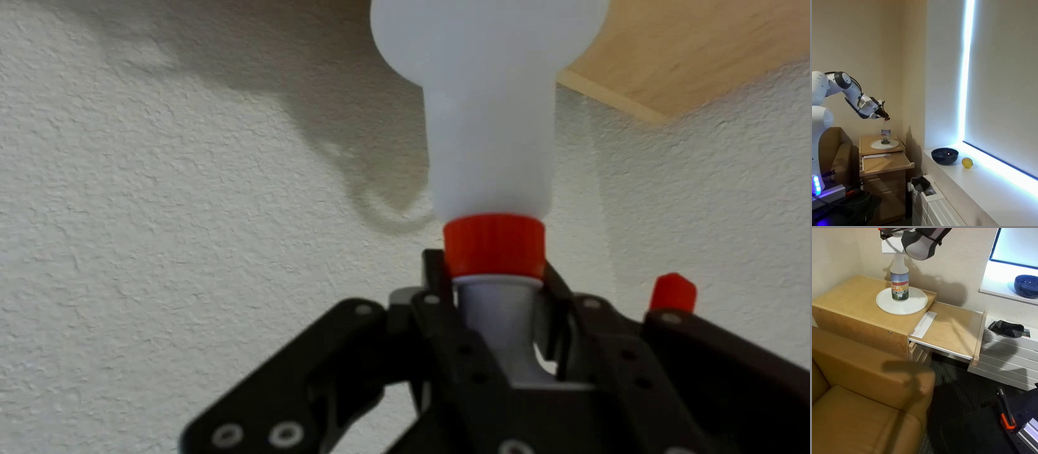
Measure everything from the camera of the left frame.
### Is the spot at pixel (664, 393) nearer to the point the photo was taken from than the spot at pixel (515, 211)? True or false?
True

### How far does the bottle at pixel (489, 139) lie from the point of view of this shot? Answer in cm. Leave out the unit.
15.0

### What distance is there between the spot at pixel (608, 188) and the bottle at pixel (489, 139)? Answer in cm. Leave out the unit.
55.4

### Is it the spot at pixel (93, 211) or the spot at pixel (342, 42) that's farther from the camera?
spot at pixel (342, 42)

